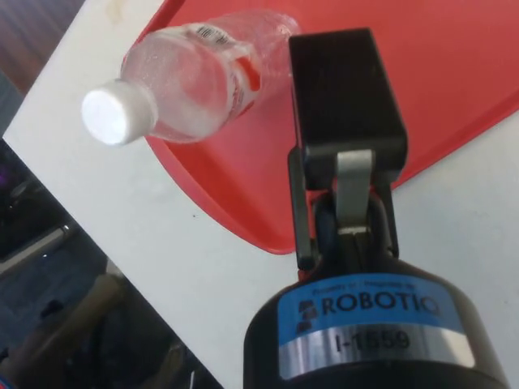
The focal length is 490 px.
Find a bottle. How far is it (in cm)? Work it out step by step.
Position in the image: (190, 77)
Endpoints: (181, 26), (203, 138)
Size in the image = sqrt((203 - 181)**2 + (138 - 26)**2) = 114 px
Real size ~ 6.4 cm
Distance from the camera = focal length * real size / size in the image = 490 * 6.4 / 114 = 27.5 cm
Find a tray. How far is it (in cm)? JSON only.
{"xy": [463, 72], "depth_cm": 38.3}
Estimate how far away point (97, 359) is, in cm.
202.2
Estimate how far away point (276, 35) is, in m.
0.364
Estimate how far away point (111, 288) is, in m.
1.800
